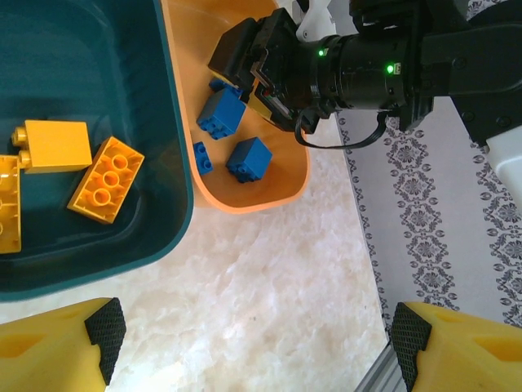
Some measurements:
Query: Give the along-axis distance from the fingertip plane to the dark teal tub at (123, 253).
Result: roughly 128 mm
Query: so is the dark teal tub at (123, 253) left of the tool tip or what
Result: yes
